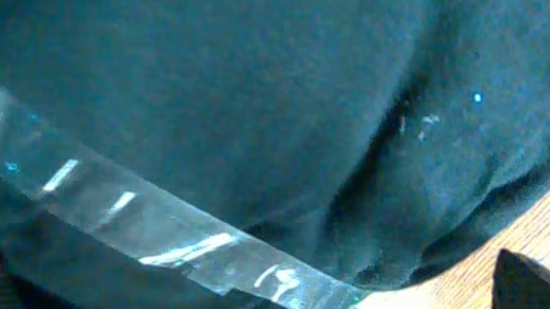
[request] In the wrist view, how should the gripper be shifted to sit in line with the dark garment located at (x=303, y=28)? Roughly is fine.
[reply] right by 0 inches / up by 2 inches
